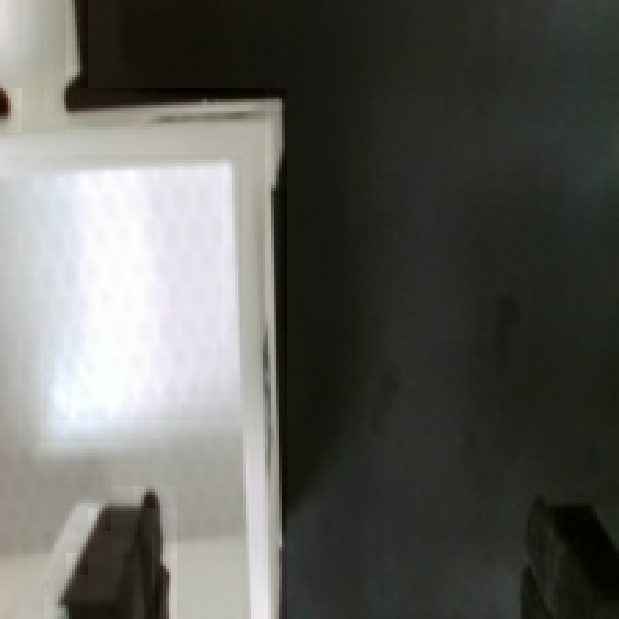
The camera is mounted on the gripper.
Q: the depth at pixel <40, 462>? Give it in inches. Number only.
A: 5.6
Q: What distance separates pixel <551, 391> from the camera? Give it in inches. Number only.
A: 5.7
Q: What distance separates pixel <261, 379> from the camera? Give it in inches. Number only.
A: 3.9
